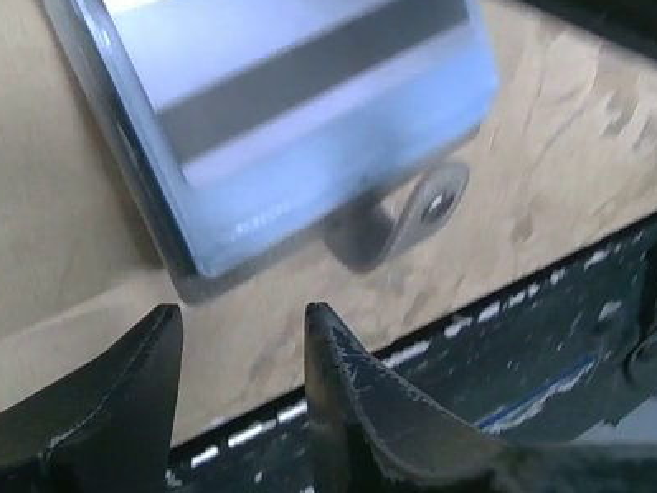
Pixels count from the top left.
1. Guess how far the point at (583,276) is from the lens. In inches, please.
11.7 in
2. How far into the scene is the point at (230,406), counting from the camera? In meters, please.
0.201 m
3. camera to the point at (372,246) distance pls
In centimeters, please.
20.3 cm
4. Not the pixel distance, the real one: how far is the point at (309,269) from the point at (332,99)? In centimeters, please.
6.5 cm
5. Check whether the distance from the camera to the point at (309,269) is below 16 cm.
no
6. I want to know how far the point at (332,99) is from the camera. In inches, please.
5.8 in
